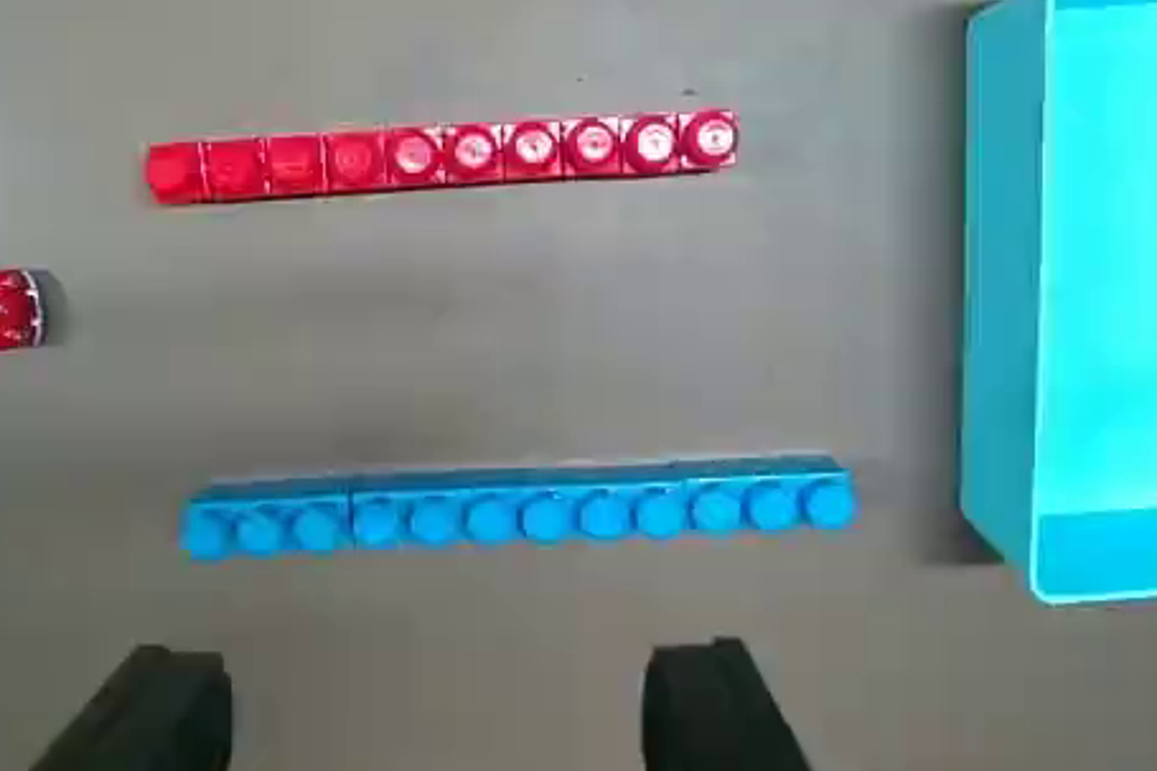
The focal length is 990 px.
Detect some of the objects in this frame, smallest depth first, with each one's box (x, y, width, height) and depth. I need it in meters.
red block strip: [145, 109, 592, 97]; 0.509 m
blue block strip: [181, 458, 676, 102]; 0.553 m

